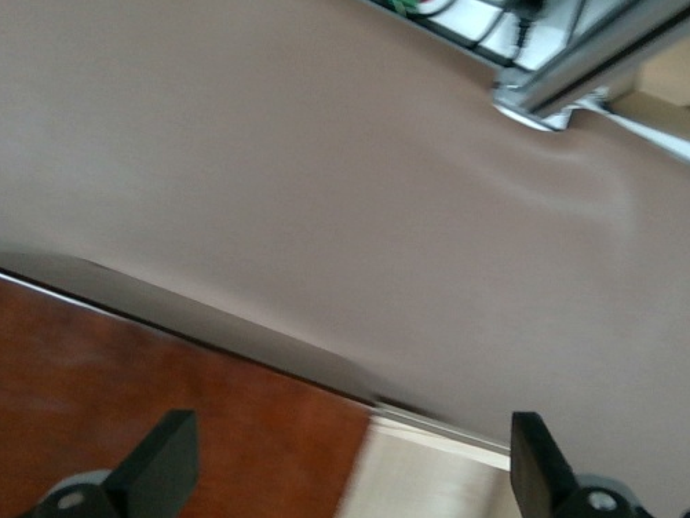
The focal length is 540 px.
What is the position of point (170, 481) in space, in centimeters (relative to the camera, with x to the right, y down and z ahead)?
(-4.3, 5.5, 13.8)

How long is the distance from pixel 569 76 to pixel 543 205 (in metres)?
0.18

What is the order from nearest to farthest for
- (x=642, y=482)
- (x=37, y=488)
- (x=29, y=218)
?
(x=37, y=488) < (x=29, y=218) < (x=642, y=482)

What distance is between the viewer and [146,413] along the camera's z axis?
0.999ft

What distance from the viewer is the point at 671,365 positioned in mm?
574

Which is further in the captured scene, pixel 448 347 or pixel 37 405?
pixel 448 347

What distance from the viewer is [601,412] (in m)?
0.56

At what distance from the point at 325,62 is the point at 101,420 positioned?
0.39 metres

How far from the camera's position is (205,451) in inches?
12.09

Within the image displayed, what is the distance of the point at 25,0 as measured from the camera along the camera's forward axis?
510mm

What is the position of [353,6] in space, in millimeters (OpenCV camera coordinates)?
(9, -264, 547)

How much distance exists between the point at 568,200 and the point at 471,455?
320mm

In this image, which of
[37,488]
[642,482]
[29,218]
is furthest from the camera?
[642,482]

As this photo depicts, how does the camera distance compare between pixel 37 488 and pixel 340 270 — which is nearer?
pixel 37 488

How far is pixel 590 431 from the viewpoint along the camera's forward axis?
56.1 centimetres

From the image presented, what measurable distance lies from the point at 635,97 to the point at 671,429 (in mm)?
366

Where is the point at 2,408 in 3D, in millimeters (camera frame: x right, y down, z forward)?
(-180, 78, 297)

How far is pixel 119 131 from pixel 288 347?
25.9 cm

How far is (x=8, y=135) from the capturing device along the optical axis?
0.51m

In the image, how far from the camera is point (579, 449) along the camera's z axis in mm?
559

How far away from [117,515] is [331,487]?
0.746 ft

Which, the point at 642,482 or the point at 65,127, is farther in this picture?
the point at 642,482

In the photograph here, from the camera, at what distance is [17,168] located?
505 millimetres
